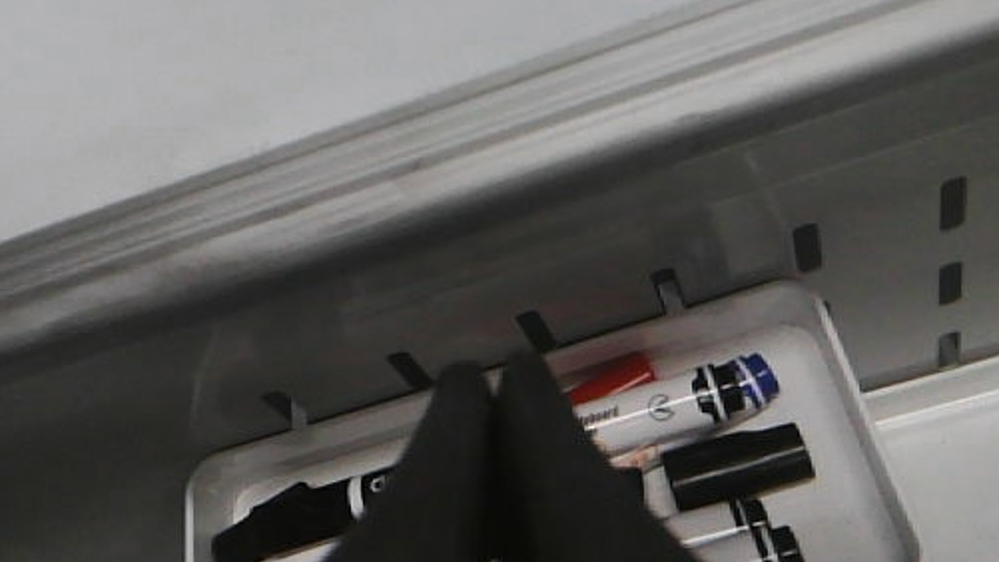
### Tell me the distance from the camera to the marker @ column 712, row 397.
around 27.7 cm

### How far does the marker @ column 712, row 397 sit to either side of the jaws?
right by 6.2 cm

